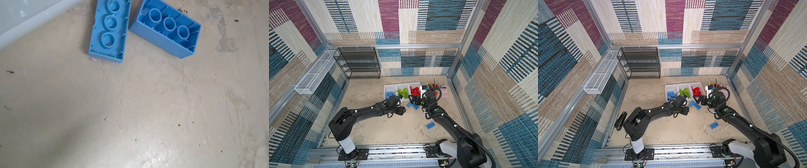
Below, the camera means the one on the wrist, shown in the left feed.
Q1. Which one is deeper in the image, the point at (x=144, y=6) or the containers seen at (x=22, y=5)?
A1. The point at (x=144, y=6).

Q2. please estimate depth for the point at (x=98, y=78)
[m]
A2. 0.163 m.

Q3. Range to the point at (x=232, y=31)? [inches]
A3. 9.3 in.

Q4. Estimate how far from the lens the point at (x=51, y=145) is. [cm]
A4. 14.1 cm.

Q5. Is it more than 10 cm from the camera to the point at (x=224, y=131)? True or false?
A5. True.

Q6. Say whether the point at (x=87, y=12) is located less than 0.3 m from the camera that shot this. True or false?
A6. True.

